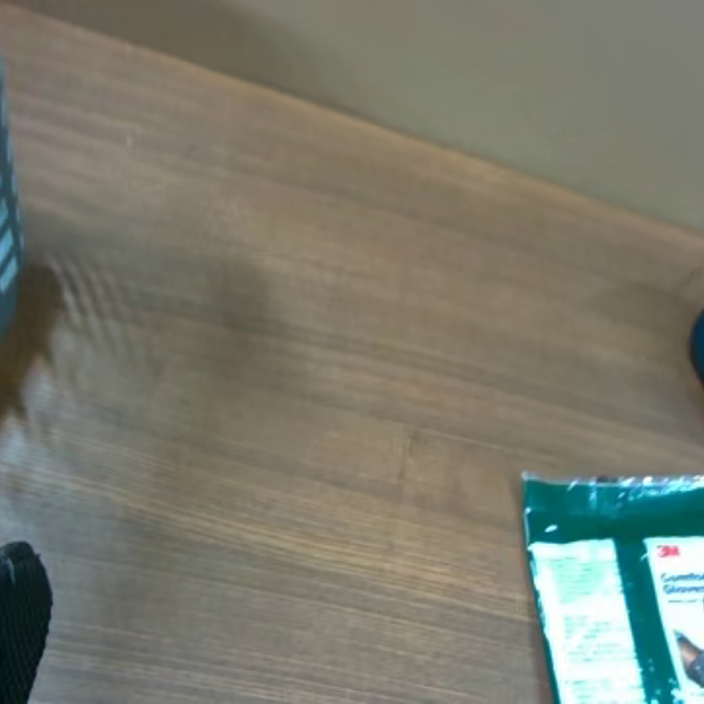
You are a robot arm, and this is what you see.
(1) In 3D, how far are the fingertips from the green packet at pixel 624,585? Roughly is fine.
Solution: 13 in.
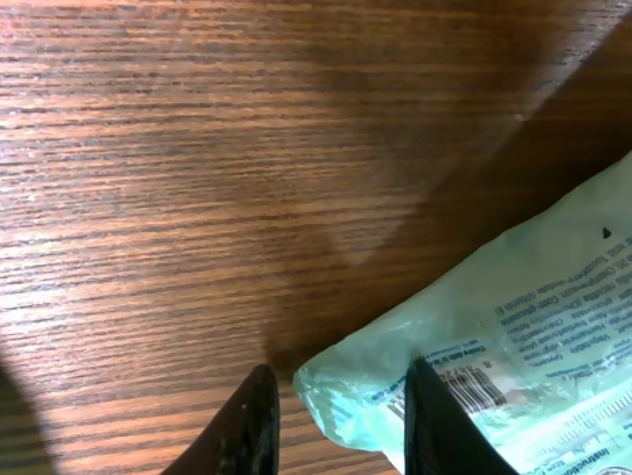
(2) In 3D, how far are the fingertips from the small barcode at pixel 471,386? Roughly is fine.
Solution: 1 in.
